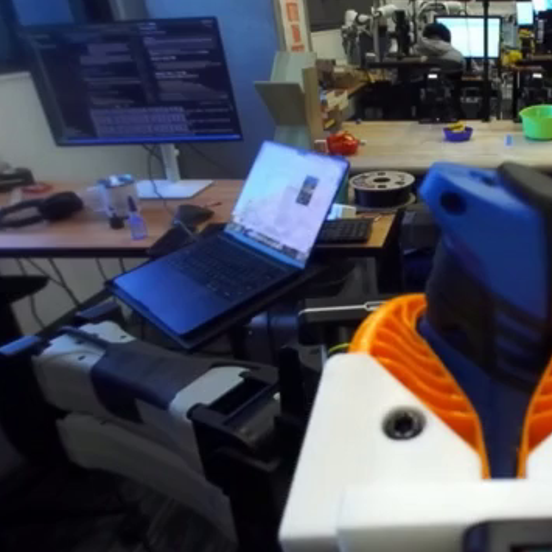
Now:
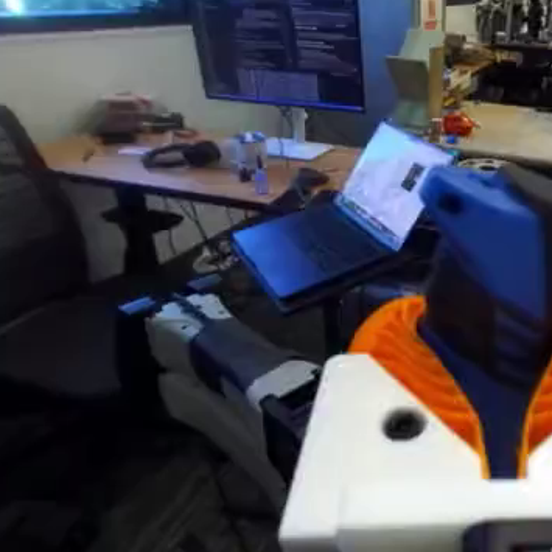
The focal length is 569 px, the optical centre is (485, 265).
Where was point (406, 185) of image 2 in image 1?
[302, 202]
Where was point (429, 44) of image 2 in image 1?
[301, 65]
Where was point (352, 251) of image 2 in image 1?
[255, 275]
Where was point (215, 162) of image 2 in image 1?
[78, 213]
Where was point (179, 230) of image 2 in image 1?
[43, 297]
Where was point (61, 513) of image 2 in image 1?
out of view
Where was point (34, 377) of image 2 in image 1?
out of view
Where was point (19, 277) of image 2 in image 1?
out of view
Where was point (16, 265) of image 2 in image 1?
out of view
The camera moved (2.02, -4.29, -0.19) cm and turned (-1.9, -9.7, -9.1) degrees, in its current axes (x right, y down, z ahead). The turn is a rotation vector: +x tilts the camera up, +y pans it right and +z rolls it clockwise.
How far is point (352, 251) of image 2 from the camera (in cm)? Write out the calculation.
Same point in image 1: (255, 275)
Lens distortion: small
Without the rotation = (255, 275) rotated by (1.9, 9.7, 9.1) degrees = (363, 229)
Parallax in y = 229 - 251 = -22 px
Pixels from centre = 229 - 265 = -36 px
Depth = (focal length × move down - pixels from centre × move ahead) / parallax = (569 × (-4.29) - (-36) × (-0.19)) / (-22) = (-2441.01 - 6.84) / (-22) = -2447.85 / (-22) = 111.3 cm
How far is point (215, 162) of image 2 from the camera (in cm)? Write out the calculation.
Same point in image 1: (78, 213)
Lens distortion: small
Without the rotation = (78, 213) rotated by (1.9, 9.7, 9.1) degrees = (220, 149)
Parallax in y = 149 - 162 = -13 px
Pixels from centre = 149 - 265 = -116 px
Depth = (focal length × move down - pixels from centre × move ahead) / parallax = (569 × (-4.29) - (-116) × (-0.19)) / (-13) = (-2441.01 - 22.04) / (-13) = -2463.05 / (-13) = 189.5 cm
